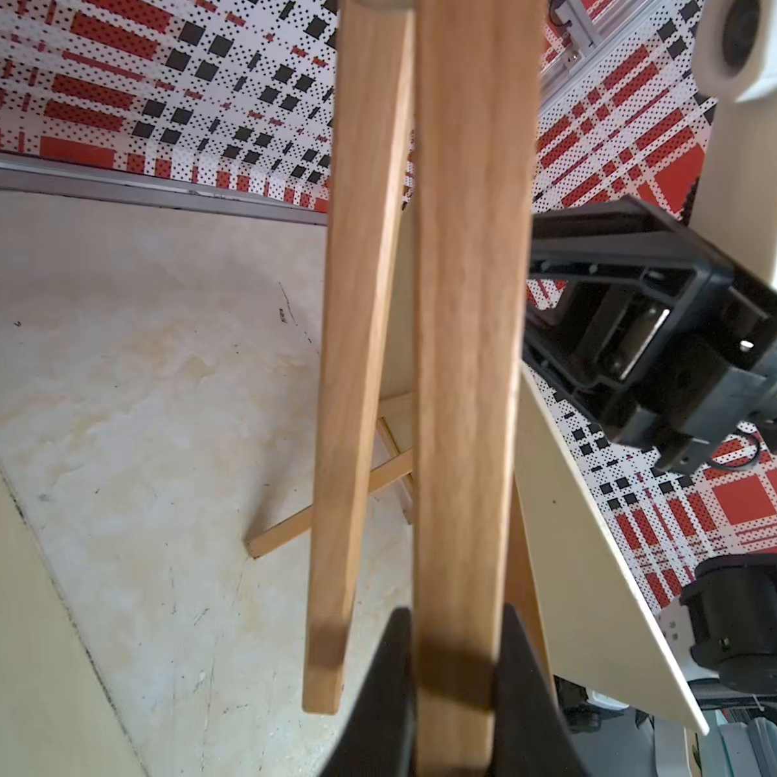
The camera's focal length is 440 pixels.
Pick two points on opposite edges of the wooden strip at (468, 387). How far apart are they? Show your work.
Physical size ≈ 1.4 cm
Edges: (415, 385), (516, 389)
Apparent size = √((516 - 415)² + (389 - 385)²) = 101 px
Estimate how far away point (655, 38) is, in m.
0.67
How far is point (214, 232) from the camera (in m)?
0.57
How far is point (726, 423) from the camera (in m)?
0.15
